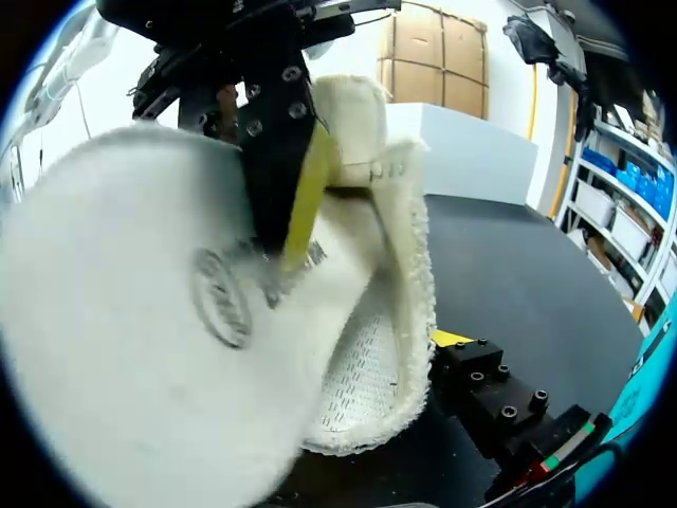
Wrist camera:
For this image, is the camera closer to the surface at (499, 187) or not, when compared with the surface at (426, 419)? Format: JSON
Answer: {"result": false}
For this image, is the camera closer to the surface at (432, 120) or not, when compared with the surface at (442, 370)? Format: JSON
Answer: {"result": false}
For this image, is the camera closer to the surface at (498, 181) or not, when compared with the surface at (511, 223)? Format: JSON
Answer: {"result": false}
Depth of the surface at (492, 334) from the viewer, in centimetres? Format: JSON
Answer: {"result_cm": 11.8}
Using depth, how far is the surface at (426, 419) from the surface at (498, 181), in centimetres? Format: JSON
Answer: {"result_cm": 40.8}
